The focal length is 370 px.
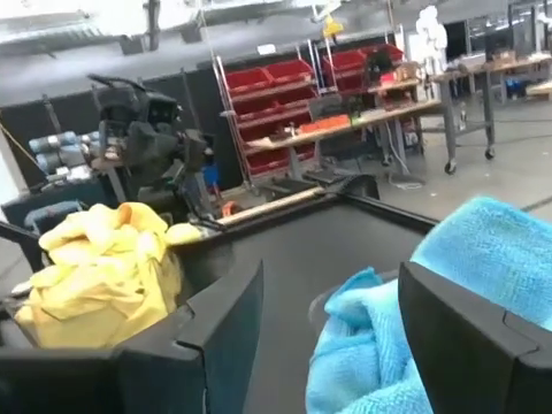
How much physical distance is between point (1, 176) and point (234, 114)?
109.90 inches

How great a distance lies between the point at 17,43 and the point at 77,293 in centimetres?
548.0

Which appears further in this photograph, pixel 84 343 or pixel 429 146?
pixel 429 146

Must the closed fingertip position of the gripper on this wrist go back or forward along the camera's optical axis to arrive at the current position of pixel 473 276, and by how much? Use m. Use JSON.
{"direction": "forward", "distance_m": 0.058}

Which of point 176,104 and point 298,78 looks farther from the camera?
point 298,78

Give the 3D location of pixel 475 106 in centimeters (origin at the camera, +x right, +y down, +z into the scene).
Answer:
(240.3, -121.2, 432.0)

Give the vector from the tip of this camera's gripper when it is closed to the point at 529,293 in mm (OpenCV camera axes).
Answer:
(91, 18, 43)

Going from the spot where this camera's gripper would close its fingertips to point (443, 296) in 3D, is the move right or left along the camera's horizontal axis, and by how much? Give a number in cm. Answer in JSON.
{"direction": "right", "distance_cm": 1.9}

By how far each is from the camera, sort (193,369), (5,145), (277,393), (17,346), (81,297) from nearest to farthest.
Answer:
(193,369), (277,393), (81,297), (17,346), (5,145)

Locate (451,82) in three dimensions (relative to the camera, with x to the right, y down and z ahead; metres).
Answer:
(1.708, -1.214, 3.509)

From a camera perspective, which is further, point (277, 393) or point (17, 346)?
point (17, 346)

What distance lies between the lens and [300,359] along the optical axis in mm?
369

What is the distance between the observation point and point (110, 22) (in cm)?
474.4

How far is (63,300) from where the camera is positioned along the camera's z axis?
1.393ft

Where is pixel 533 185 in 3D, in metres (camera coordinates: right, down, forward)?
(2.056, -0.171, 2.831)

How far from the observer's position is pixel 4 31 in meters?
4.52

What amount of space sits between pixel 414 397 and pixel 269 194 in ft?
8.53

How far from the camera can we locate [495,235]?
17.0cm

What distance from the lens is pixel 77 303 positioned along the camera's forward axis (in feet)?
1.40

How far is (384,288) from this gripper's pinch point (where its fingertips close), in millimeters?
100

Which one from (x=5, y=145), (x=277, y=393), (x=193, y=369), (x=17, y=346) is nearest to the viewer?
(x=193, y=369)

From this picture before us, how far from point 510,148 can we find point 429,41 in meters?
1.48

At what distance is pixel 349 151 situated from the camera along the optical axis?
12.998 ft

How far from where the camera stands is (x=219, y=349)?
63mm

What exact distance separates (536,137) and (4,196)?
20.555ft

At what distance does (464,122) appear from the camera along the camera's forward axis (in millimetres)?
3974

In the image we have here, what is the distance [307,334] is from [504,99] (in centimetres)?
695.7
